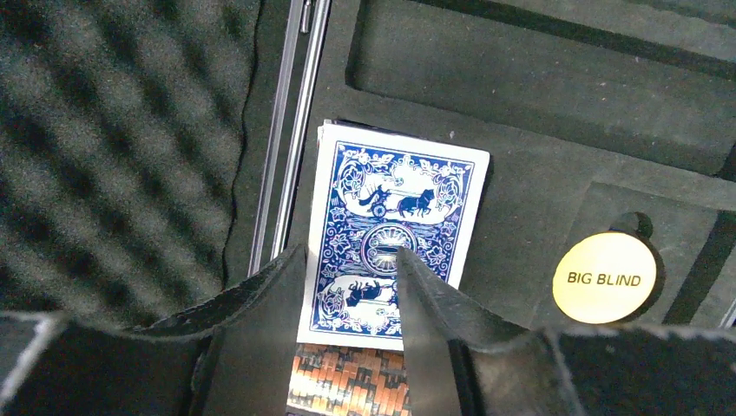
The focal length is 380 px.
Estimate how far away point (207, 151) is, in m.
0.153
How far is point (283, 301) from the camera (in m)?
0.102
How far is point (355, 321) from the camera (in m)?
0.158
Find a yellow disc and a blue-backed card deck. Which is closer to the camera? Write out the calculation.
Yellow disc: pixel (607, 269), depth ~ 17.6 cm
Blue-backed card deck: pixel (397, 182), depth ~ 14.5 cm
Comparison: 14.5 < 17.6
Closer to the camera: blue-backed card deck
